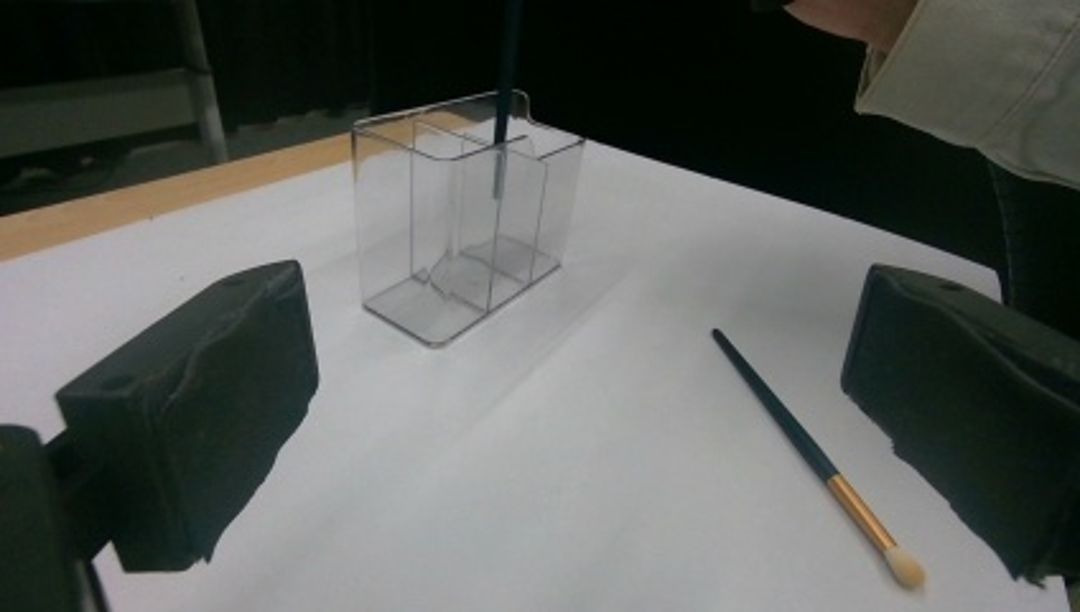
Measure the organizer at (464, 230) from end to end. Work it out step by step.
True span ≈ 12.7 cm
Endpoints: (466, 99), (476, 323)
Span in the image = √((476 − 466)² + (323 − 99)²) = 224 px
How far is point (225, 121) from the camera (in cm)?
219.2
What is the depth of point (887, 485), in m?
0.248
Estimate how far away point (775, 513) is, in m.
0.229
